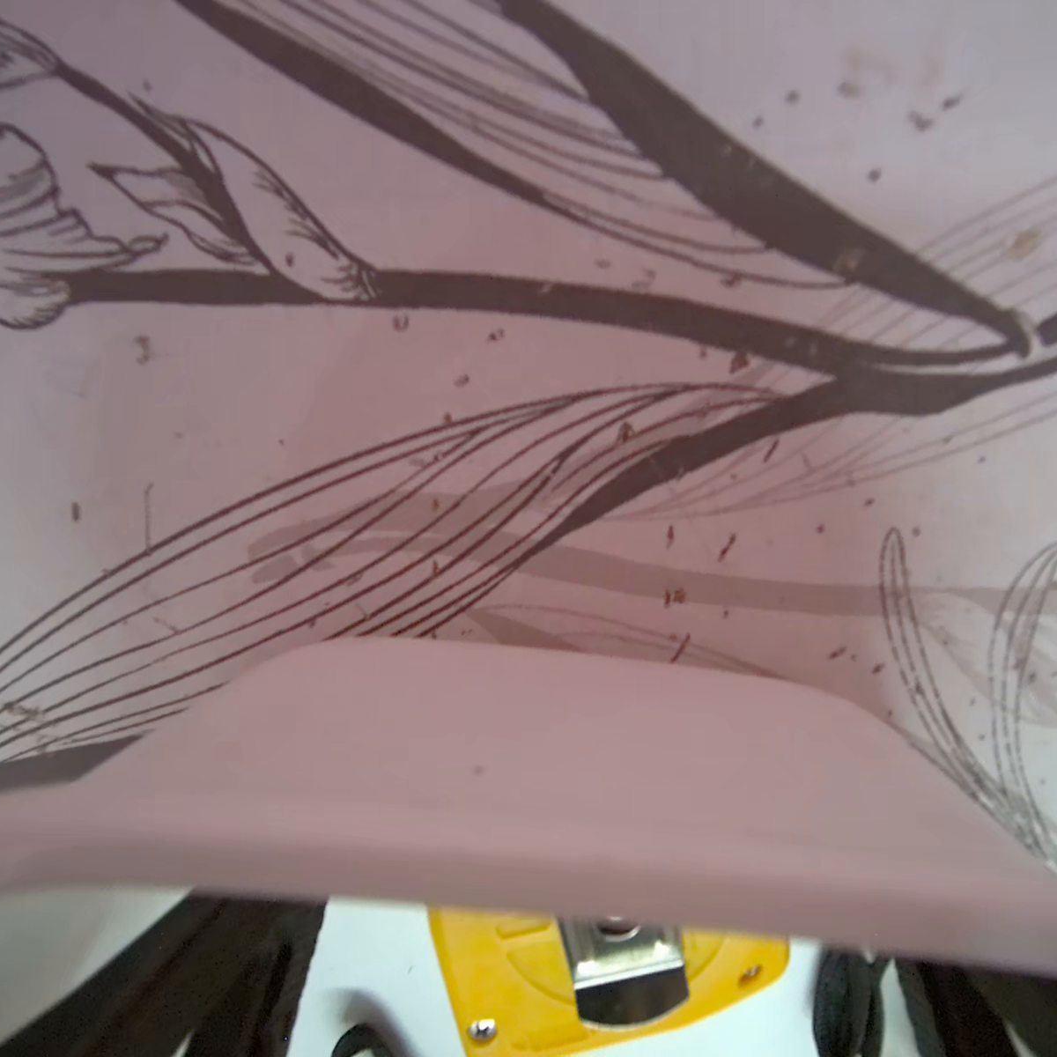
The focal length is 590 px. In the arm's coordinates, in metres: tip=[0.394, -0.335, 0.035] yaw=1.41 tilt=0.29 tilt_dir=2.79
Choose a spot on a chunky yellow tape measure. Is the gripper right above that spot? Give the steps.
Chunky yellow tape measure: pixel (520, 981)
Going straight down, the gripper lands at: (604, 775)
Offset right in the picture ≈ -0.016 m
Offset up in the picture ≈ -0.031 m
Picture right, in the arm's axes = (cos(yaw), sin(yaw)) = (cos(1.41), sin(1.41)) = (0.160, 0.987)
Picture up, in the arm's axes = (-sin(yaw), cos(yaw)) = (-0.987, 0.160)
Move = offset right × picture right + offset up × picture up = -0.016 × (0.160, 0.987) + (-0.031) × (-0.987, 0.160) = (0.028, -0.021) m
Target = tip + move = (0.394, -0.335) + (0.028, -0.021) = (0.422, -0.356) m
Distance to move = √(0.028² + (-0.021)²) = 0.035 m
Lined up (within 0.02 m)? 0.035 ≥ 0.02, so no
